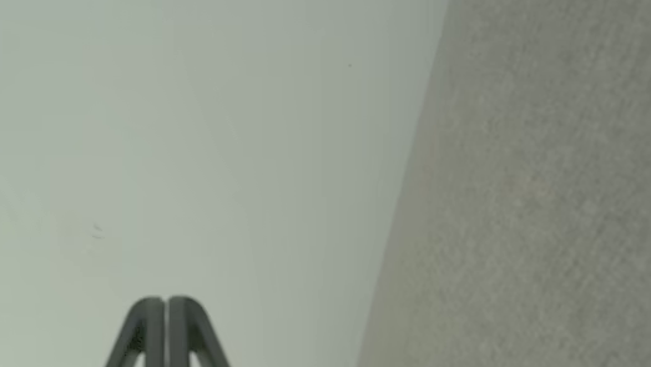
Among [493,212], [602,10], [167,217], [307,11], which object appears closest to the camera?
[602,10]

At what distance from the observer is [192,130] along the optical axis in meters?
0.587

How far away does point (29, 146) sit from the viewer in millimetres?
561

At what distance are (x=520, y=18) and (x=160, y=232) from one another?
17.07 inches

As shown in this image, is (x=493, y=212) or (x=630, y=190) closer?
(x=630, y=190)

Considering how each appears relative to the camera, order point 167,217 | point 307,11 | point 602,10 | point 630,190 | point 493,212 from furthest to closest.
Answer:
point 167,217 → point 307,11 → point 493,212 → point 602,10 → point 630,190

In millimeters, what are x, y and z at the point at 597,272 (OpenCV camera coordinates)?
(87, 31, 227)

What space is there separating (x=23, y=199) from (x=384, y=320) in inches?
15.15

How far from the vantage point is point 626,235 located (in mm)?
216

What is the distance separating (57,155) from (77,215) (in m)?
0.068

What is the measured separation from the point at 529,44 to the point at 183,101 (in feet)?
1.175

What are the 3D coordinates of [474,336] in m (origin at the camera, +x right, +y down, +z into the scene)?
(0.067, 0.071, 0.301)

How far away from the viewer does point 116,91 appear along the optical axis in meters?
0.556

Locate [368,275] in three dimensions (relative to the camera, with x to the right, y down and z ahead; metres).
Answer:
(0.045, 0.100, 0.692)

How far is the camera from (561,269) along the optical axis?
0.805ft

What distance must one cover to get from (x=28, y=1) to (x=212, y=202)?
25.3 centimetres

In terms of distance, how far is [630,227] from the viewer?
0.706 feet

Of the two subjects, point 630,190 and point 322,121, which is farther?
point 322,121

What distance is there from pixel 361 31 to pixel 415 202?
9.26 inches

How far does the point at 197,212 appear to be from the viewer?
0.625m

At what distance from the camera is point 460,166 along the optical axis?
0.333 m

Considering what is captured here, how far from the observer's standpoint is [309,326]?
71.6 cm

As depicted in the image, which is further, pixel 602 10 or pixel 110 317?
pixel 110 317
